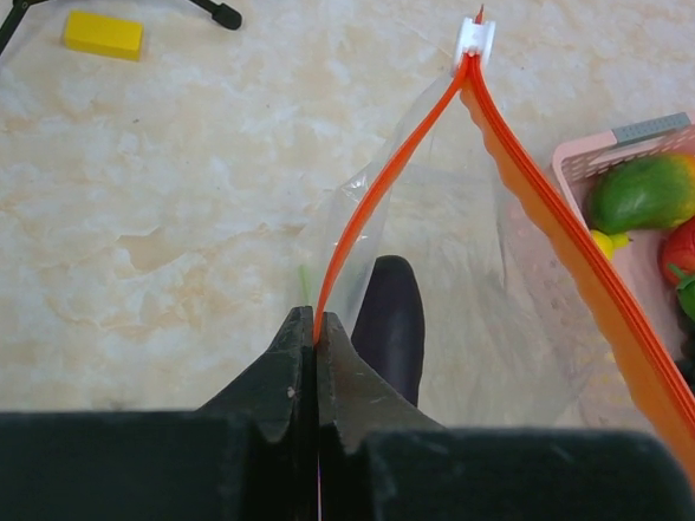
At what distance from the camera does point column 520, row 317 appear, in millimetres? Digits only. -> 412
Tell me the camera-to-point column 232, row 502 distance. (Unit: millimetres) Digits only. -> 32
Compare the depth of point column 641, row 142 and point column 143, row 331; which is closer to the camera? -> point column 143, row 331
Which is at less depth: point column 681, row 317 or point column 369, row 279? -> point column 369, row 279
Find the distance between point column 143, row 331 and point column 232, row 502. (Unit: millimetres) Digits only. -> 314
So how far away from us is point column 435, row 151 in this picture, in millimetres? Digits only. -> 429
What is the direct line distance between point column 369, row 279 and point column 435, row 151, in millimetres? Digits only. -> 167
